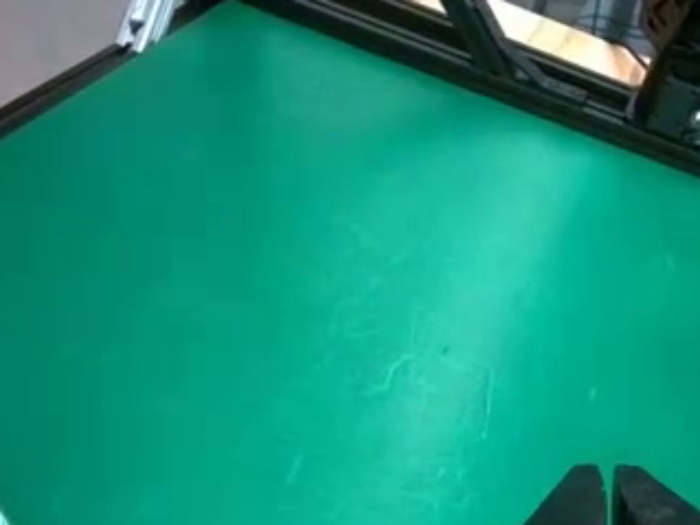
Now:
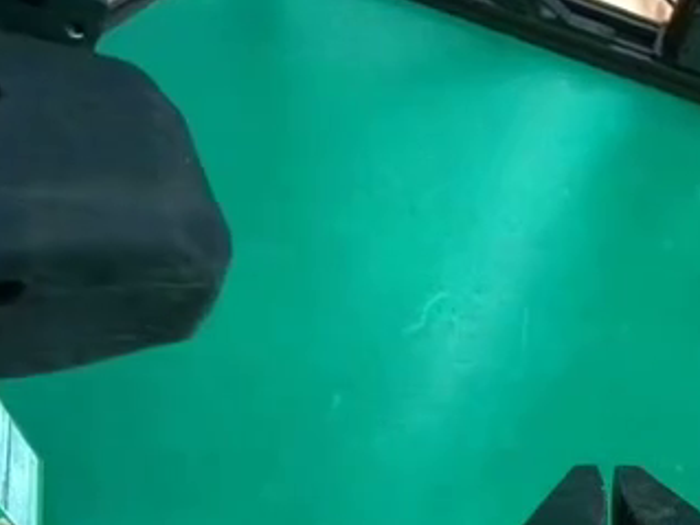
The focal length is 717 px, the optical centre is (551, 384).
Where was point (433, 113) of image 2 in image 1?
[408, 174]
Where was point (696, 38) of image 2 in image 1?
[666, 104]
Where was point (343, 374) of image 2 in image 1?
[308, 438]
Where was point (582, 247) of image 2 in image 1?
[551, 309]
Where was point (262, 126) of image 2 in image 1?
[238, 186]
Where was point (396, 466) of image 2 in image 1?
out of view
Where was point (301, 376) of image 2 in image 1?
[266, 440]
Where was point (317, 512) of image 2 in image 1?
out of view
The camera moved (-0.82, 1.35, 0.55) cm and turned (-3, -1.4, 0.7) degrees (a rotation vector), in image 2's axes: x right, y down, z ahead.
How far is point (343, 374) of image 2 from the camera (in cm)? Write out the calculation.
Same point in image 1: (308, 438)
Lens distortion: small
With the camera's turn undone = (308, 438) rotated by (3, 1.4, -0.7) degrees = (328, 403)
Disparity in y = 403 - 374 = 29 px
Pixels from centre = 403 - 384 = 19 px
Depth = (focal length * move down - pixels from centre * move ahead) / disparity = (717 * 1.35 - 19 * 0.55) / 29 = (967.95 - 10.45) / 29 = 957.5 / 29 = 33.0 cm
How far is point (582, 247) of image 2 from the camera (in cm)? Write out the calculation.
Same point in image 1: (551, 309)
Lens distortion: small
With the camera's turn undone = (551, 309) rotated by (3, 1.4, -0.7) degrees = (567, 271)
Disparity in y = 271 - 247 = 24 px
Pixels from centre = 271 - 384 = -113 px
Depth = (focal length * move down - pixels from centre * move ahead) / disparity = (717 * 1.35 - (-113) * 0.55) / 24 = (967.95 - (-62.15)) / 24 = 1030.1 / 24 = 42.9 cm
